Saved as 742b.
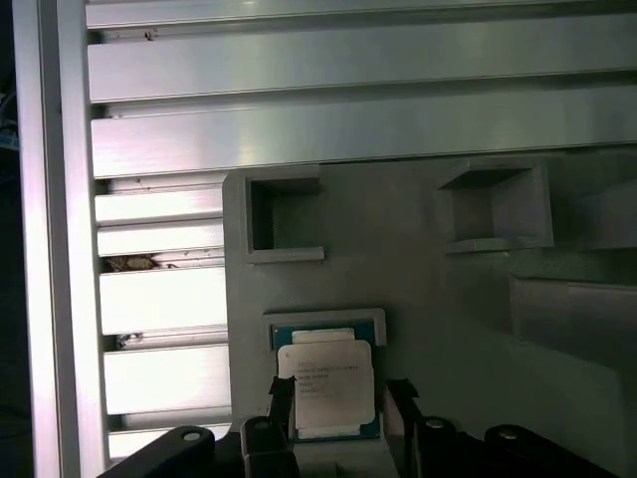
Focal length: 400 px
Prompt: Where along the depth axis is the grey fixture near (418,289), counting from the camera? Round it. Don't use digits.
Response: eight inches

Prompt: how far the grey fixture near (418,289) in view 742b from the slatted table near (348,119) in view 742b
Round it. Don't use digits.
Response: four inches

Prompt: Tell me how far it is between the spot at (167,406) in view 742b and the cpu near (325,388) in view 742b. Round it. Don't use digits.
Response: three inches

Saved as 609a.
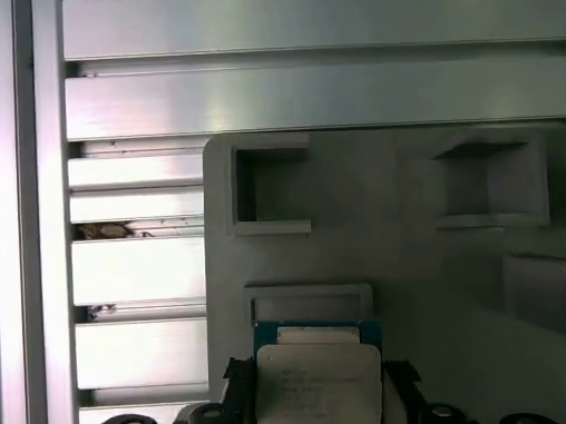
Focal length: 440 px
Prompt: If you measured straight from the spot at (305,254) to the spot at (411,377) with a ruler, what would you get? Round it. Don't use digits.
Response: three inches

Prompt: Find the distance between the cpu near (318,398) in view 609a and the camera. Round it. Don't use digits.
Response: six inches

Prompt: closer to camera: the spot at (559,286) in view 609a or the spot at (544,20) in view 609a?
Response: the spot at (559,286) in view 609a

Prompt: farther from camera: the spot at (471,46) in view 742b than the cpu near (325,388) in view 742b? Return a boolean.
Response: true

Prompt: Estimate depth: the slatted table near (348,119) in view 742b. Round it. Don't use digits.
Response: eight inches

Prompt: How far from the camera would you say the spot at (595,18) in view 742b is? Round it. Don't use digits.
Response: eight inches

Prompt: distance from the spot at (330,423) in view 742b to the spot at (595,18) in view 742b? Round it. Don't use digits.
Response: ten inches

